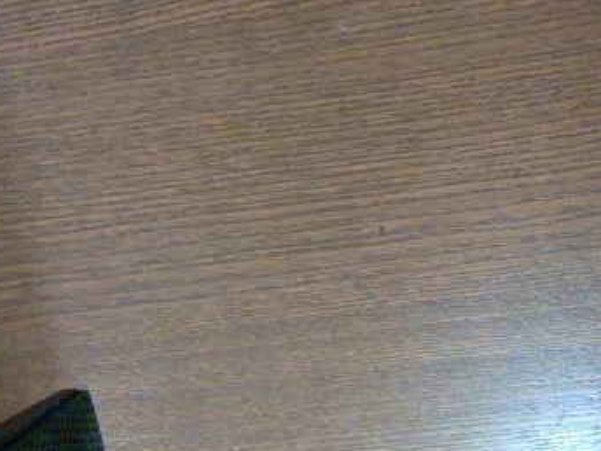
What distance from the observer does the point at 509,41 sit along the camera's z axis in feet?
0.656

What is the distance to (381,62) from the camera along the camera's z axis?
20.8 cm

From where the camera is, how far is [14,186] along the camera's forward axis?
237 mm

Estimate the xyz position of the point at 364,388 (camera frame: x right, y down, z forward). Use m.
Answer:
(0.026, 0.065, 0.227)

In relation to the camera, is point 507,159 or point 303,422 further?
point 303,422

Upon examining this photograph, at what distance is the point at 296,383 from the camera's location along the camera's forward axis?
0.757 ft

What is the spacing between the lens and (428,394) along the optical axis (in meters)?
0.223

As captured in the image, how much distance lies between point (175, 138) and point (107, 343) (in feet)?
0.289

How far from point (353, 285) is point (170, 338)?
0.077 meters

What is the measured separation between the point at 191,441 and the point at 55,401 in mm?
162

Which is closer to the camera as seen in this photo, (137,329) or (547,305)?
(547,305)

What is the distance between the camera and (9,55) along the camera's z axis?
0.230 m

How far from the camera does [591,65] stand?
7.73 inches

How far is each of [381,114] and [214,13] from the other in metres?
0.074

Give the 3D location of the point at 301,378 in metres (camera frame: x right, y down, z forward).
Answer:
(0.001, 0.061, 0.230)

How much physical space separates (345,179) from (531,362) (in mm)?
102

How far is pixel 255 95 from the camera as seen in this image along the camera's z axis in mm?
217

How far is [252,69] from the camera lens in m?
0.216

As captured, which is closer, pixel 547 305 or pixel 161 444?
pixel 547 305

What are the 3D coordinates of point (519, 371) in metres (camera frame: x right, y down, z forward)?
(0.086, 0.057, 0.216)

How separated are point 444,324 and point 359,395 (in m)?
0.045
